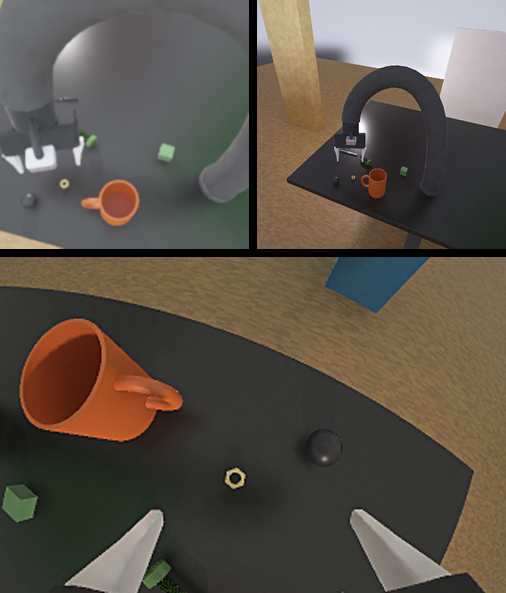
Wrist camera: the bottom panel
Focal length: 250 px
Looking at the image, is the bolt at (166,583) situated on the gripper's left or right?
left
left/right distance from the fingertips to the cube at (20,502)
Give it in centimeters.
left: 24.6 centimeters
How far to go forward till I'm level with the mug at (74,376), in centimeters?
7.9 centimeters
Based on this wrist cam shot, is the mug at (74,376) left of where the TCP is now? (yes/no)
yes
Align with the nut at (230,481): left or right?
left
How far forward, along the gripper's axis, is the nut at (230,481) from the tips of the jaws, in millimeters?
87 millimeters
